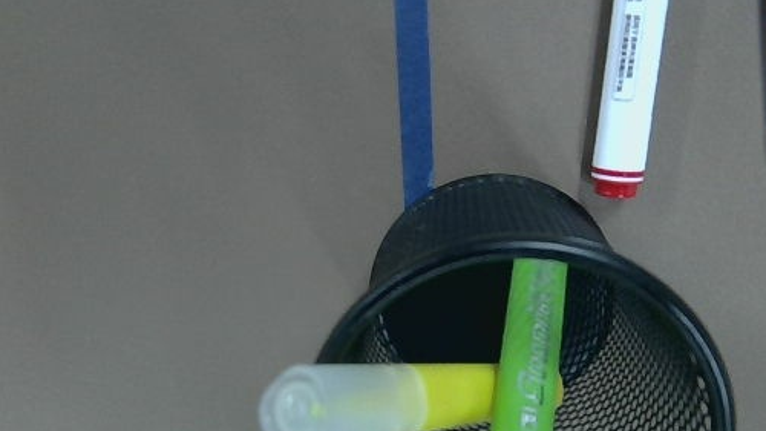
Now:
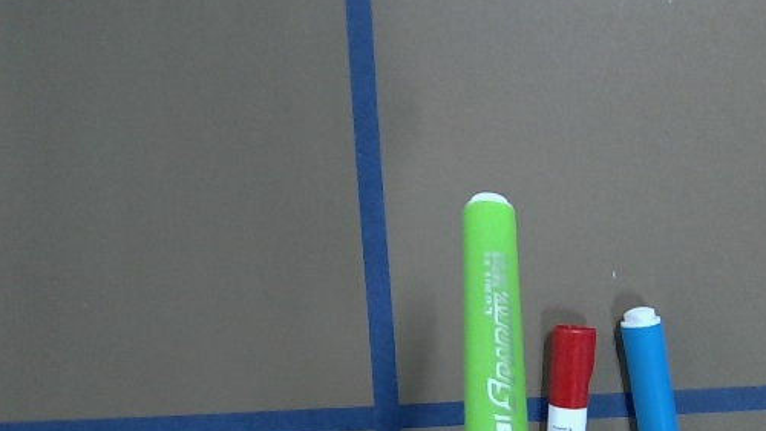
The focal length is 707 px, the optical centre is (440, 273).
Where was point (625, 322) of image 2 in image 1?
out of view
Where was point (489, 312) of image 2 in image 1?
out of view
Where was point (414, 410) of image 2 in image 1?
out of view
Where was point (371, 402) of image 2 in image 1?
out of view
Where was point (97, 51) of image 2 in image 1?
out of view
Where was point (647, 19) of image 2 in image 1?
out of view
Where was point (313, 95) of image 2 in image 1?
out of view
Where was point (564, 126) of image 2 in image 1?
out of view
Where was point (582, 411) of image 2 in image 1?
out of view
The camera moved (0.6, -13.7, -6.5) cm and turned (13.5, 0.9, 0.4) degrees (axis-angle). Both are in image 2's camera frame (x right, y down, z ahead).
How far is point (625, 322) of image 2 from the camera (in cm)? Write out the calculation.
Same point in image 1: out of view, so can't triangulate
Depth by eye ≈ 27.8 cm
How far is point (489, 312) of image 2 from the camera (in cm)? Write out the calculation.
Same point in image 1: out of view, so can't triangulate
Depth by eye ≈ 17.2 cm
